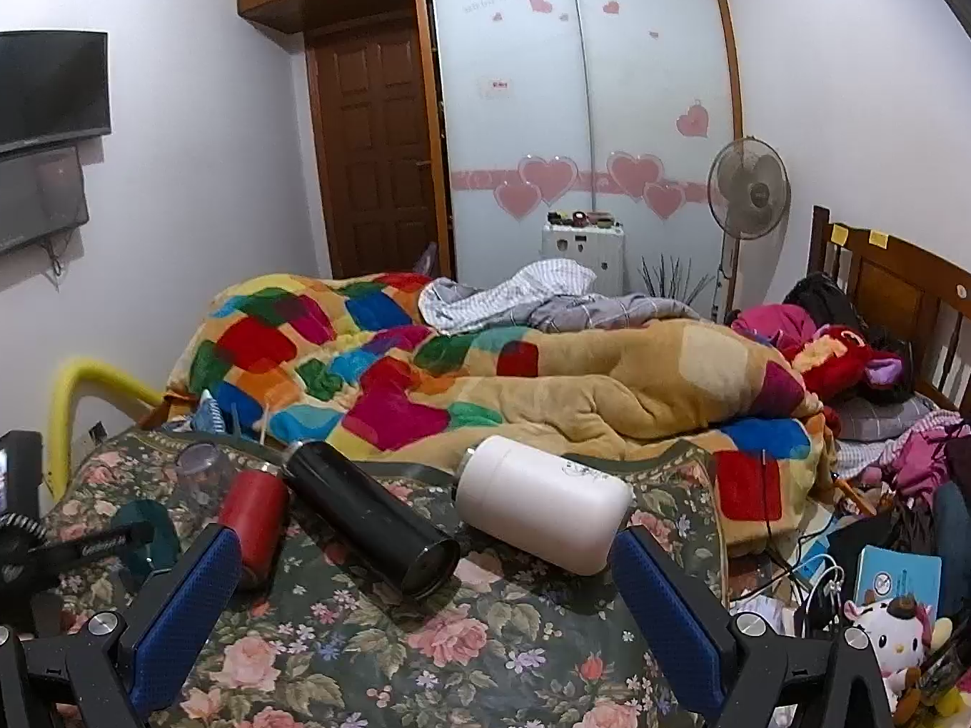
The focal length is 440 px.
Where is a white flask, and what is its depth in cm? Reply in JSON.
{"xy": [560, 509], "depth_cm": 31.2}
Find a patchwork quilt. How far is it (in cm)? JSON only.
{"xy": [338, 362], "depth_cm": 95.3}
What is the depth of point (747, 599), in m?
0.422
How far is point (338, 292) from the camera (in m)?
1.160
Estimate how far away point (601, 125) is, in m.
1.660
